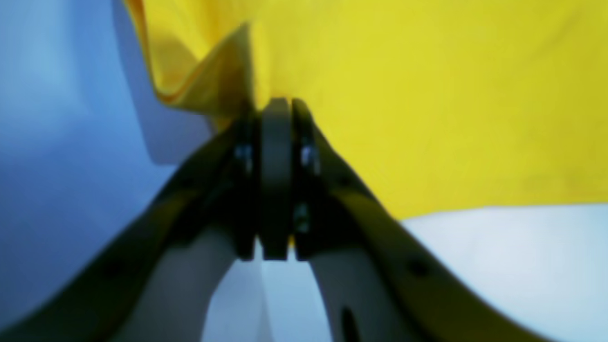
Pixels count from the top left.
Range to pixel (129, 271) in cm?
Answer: 6.0 centimetres.
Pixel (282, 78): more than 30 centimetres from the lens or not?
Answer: No.
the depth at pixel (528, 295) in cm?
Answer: 16.6 centimetres.
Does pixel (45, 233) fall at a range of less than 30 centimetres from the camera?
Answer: Yes.
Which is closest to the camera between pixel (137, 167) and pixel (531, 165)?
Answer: Pixel (137, 167).
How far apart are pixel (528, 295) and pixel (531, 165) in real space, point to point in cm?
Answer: 5.3 centimetres.
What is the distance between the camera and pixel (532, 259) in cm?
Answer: 16.7 centimetres.
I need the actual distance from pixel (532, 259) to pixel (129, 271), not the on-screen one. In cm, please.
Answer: 16.4 centimetres.
